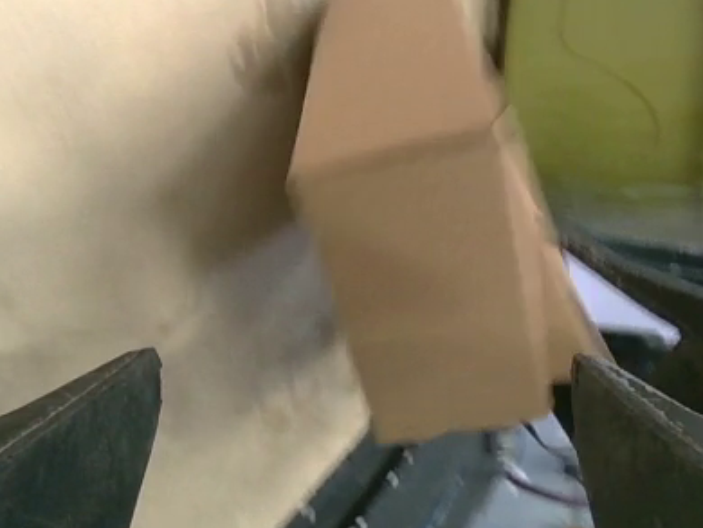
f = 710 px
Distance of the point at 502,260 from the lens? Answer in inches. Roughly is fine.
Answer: I'd say 7 inches.
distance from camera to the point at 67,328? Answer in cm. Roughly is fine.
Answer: 19 centimetres or so.
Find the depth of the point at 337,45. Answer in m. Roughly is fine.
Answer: 0.24 metres.
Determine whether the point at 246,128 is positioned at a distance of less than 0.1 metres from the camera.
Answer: nope
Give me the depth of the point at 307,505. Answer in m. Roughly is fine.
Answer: That's 0.31 metres.
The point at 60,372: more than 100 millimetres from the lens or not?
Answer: yep
